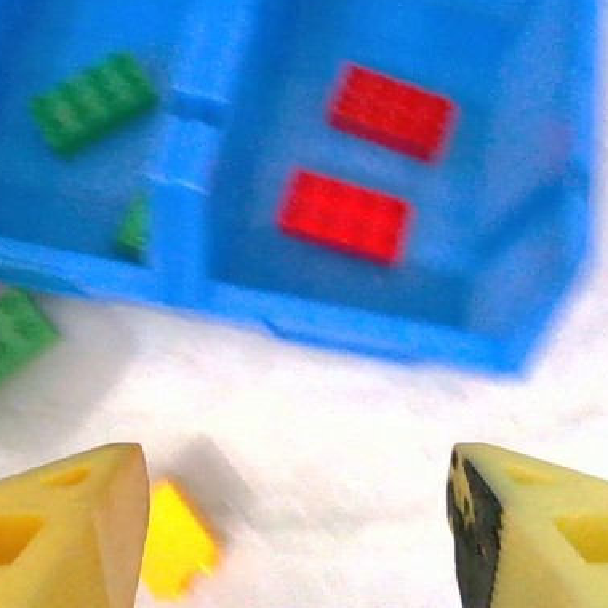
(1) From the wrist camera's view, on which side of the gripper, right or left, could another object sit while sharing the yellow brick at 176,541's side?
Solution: left
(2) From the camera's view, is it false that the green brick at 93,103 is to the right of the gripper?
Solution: yes
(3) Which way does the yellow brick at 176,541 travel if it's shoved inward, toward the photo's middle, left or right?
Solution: right
